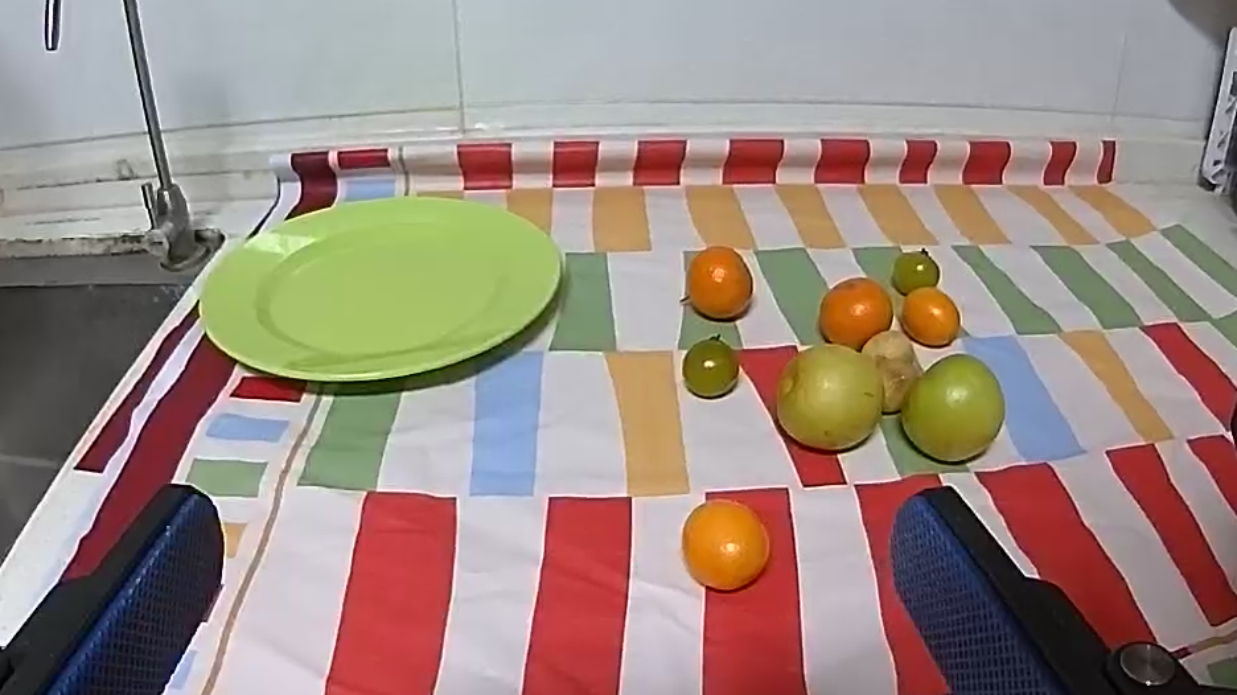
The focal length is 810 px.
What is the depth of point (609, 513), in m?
0.33
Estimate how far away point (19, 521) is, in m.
0.59
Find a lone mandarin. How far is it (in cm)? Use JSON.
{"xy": [723, 542], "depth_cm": 28.4}
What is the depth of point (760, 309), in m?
0.47
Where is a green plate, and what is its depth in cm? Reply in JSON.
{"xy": [379, 293], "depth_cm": 49.2}
